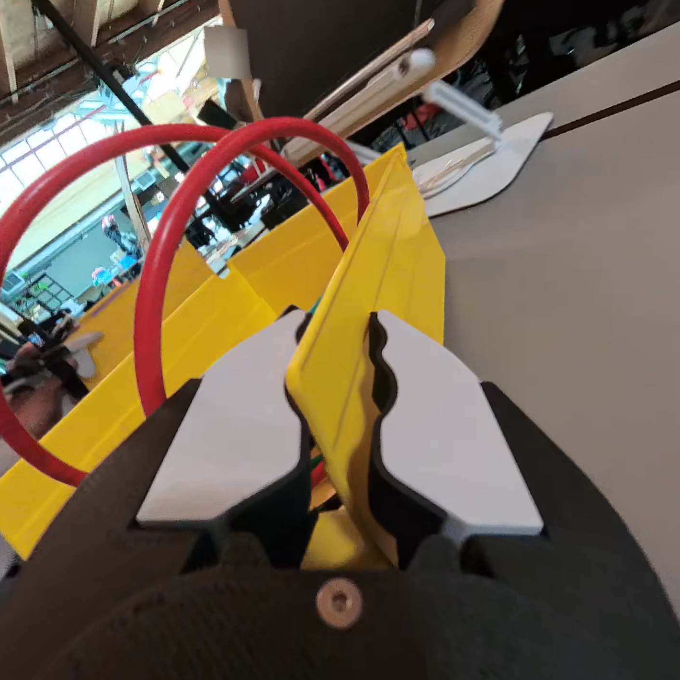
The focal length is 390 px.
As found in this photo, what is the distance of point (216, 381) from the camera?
9.4 centimetres

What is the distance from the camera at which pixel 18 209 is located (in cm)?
10.1

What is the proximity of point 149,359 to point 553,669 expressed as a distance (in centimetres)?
10.2

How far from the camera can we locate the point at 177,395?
0.293 feet

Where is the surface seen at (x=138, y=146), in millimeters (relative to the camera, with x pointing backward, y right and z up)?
(-125, -66, 63)

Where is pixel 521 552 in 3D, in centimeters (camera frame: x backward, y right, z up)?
(-6.1, 2.9, -3.3)

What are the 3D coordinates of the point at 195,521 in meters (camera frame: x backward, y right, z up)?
(-0.064, -0.024, -0.030)

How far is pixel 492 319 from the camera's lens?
250mm

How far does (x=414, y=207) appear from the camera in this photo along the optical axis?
27.3 centimetres

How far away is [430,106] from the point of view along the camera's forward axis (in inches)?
137.37

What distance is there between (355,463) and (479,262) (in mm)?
241

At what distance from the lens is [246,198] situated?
3469 mm

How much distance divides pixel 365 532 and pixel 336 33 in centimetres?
41.0

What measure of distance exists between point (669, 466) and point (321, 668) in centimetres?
15.3

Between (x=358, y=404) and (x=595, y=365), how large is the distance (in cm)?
13.1

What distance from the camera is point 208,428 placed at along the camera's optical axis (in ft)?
0.267

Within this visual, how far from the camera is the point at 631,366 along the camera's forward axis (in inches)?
6.79
